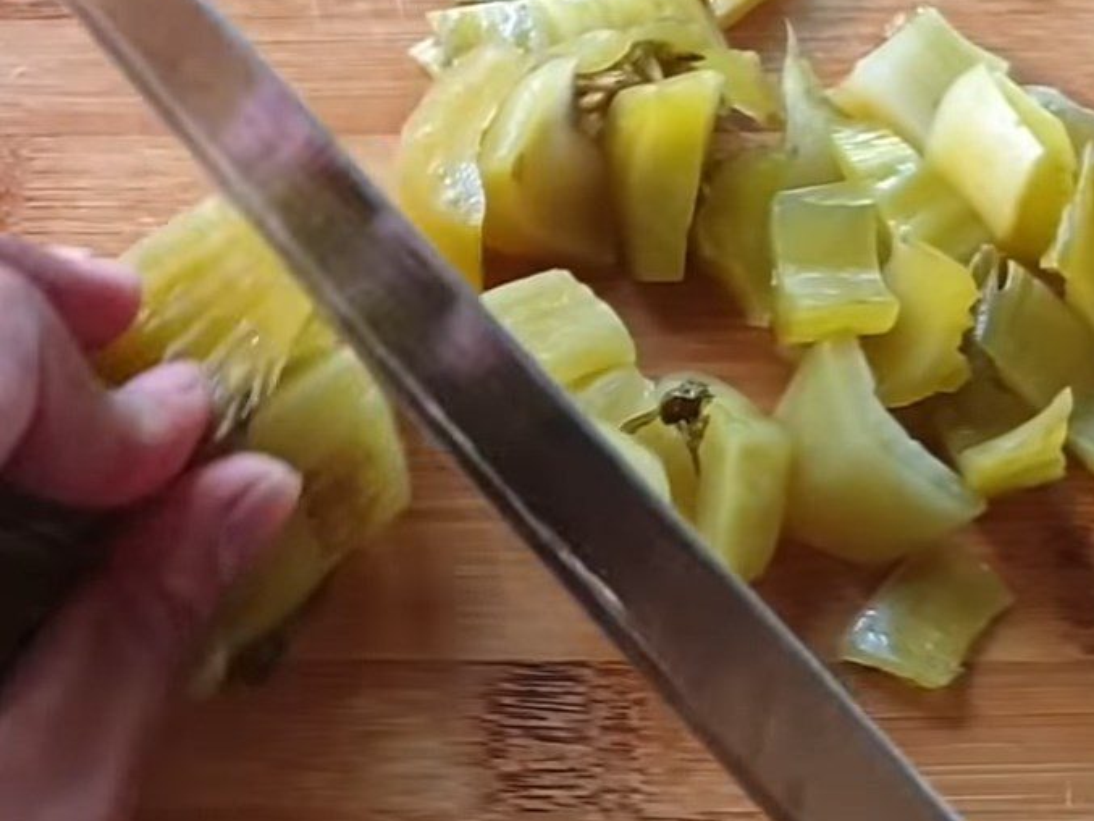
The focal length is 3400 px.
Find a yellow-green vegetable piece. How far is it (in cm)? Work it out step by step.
Pixel: (330, 501)
Edge pixels: (214, 682), (366, 369)
Apparent span = sqrt((366 - 214)^2 + (682 - 369)^2) = 348 px
Physical span ≈ 4.3 cm
Distance from the camera = focal length * physical span / apparent span = 3400 * 4.3 / 348 = 42.0 cm
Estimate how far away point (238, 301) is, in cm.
43.0
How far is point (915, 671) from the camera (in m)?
0.42
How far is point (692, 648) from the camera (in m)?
0.38
